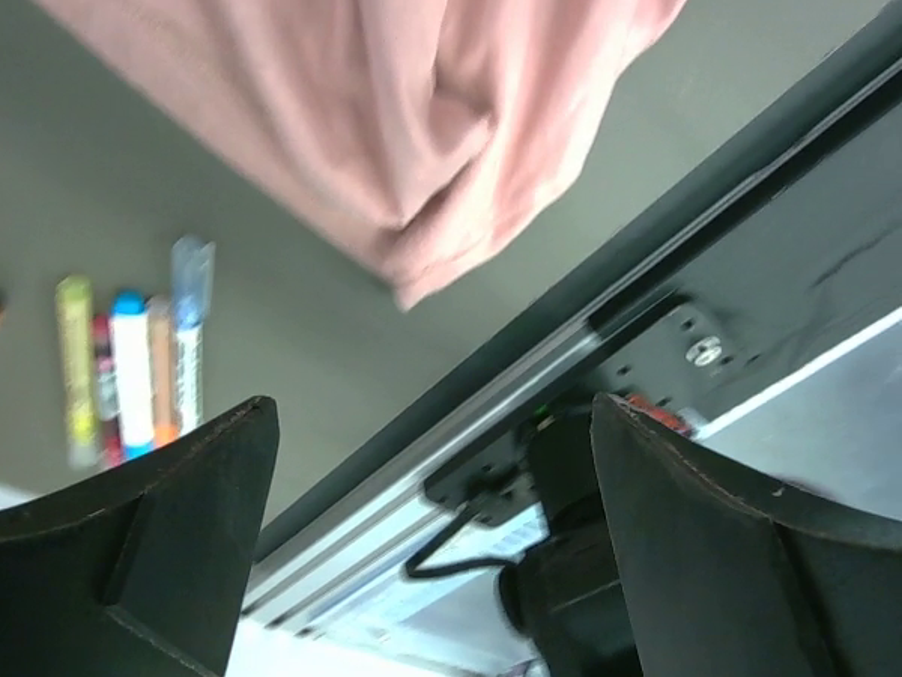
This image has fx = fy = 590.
<question>Report fingertip-to-coloured markers near (128, 372) range. Give it in cm. Digits only.</question>
<answer>18.7</answer>
